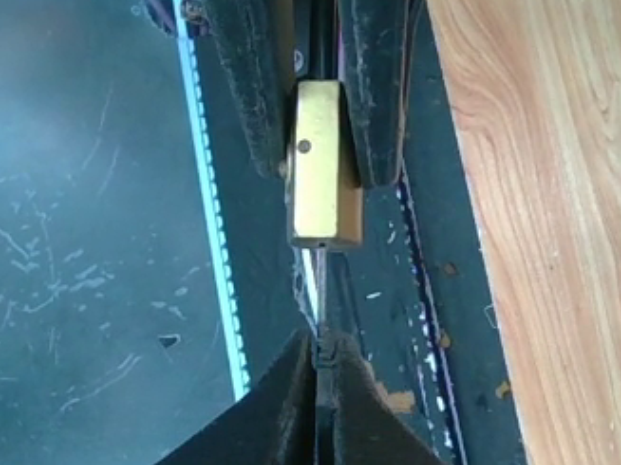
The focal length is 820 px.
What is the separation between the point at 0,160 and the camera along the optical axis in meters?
0.611

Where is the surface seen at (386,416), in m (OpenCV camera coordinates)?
(0.010, 0.023, 0.101)

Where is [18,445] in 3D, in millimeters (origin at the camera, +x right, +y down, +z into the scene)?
(-202, 148, 575)

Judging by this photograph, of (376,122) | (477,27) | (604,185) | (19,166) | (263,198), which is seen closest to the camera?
(376,122)

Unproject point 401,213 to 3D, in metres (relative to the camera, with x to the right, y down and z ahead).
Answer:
(0.053, -0.011, 0.468)

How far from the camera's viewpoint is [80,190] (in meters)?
0.573

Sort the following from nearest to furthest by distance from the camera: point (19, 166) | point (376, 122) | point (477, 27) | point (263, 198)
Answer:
point (376, 122)
point (477, 27)
point (263, 198)
point (19, 166)

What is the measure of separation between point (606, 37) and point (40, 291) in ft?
1.327

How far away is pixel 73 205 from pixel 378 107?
0.481m

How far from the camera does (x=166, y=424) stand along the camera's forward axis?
52.2cm

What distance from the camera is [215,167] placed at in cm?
52.4

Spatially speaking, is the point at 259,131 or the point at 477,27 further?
the point at 477,27

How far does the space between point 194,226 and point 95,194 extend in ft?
0.280

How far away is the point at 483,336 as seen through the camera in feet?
1.477

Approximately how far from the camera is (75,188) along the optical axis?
1.886 ft

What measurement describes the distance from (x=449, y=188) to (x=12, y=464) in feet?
1.177

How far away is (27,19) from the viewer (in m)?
0.613

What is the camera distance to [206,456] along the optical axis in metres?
0.089

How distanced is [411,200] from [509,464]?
0.158m

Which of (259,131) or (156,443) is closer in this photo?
(259,131)

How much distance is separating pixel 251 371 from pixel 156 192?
0.136m

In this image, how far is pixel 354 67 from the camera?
12.2cm

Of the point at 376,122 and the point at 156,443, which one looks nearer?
the point at 376,122
